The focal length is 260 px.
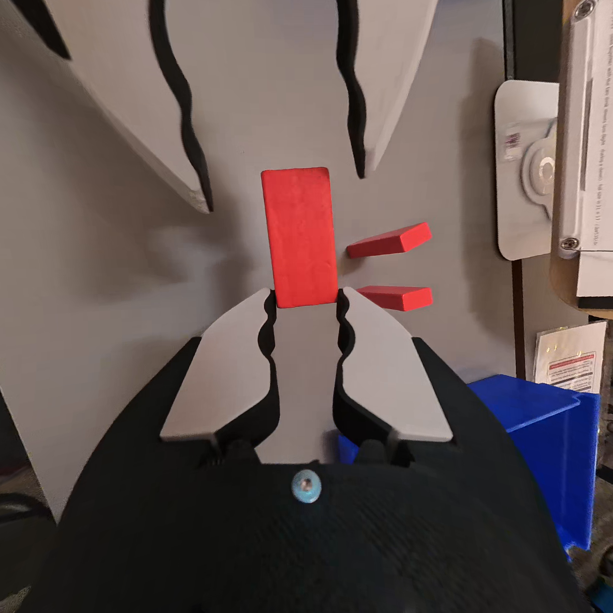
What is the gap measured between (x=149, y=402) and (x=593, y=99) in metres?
0.39

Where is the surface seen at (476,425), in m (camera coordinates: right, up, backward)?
(0.043, -0.030, -0.065)

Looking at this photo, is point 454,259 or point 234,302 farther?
point 454,259

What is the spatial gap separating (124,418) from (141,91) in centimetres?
8.8

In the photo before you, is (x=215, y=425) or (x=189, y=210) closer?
(x=215, y=425)

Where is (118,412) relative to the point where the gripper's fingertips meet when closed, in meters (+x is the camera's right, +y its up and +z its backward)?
(-0.172, -0.104, -0.089)

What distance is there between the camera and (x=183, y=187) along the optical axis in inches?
3.85

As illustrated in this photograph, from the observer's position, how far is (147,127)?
7.8cm

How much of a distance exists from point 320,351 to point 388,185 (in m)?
0.21

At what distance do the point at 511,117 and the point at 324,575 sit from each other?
19.17 inches

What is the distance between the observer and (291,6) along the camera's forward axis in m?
0.24

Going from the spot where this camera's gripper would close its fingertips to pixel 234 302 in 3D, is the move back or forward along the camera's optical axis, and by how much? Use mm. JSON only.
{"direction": "forward", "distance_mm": 111}

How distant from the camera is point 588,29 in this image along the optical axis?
213 millimetres

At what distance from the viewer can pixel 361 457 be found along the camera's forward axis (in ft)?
0.19

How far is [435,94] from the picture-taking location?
0.30 meters

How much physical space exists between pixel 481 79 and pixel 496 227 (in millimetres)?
180

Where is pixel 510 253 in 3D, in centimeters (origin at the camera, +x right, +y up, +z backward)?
(28.7, 7.5, -36.1)

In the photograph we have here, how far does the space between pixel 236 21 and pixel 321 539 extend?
353 millimetres

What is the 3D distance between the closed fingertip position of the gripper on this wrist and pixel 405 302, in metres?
0.10

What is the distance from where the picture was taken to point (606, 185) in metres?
0.23

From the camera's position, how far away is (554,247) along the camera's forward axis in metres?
0.27

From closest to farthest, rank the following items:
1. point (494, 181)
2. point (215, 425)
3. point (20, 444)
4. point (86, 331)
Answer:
point (215, 425) → point (86, 331) → point (20, 444) → point (494, 181)

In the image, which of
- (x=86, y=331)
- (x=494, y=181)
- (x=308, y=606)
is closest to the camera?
(x=308, y=606)

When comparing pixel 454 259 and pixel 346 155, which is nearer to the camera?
pixel 346 155

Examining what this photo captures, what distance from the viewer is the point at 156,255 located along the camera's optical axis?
230 mm

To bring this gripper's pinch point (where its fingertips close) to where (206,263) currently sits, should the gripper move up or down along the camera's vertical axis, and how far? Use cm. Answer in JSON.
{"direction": "up", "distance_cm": 3.4}

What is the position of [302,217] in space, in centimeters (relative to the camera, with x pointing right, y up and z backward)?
(-0.2, 4.0, -11.7)
